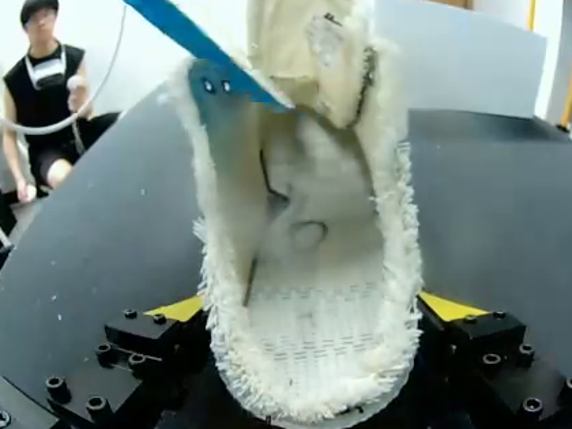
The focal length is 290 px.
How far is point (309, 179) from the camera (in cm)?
16.2
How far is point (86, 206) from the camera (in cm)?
18.6
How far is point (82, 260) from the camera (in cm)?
13.8
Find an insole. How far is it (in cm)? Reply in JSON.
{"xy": [315, 296], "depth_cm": 11.3}
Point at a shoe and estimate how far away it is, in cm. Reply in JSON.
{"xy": [307, 230], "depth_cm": 14.5}
